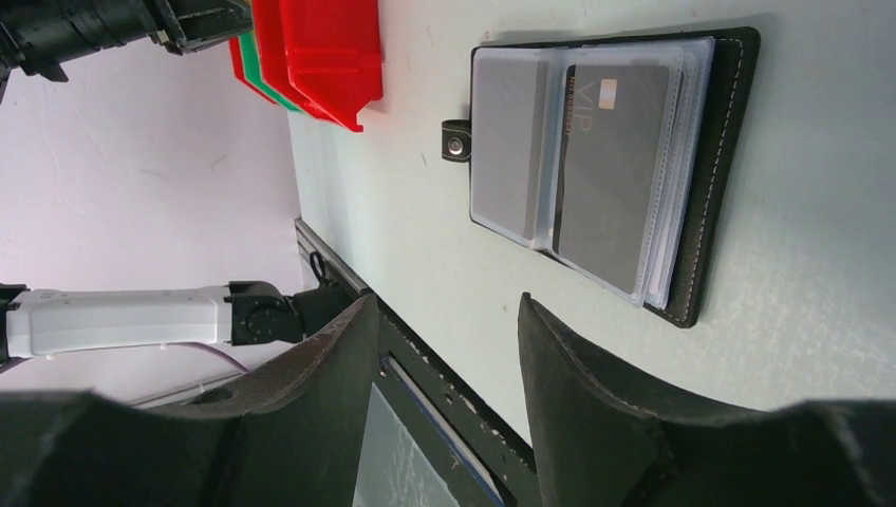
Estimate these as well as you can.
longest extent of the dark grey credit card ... 84 mm
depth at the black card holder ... 138 mm
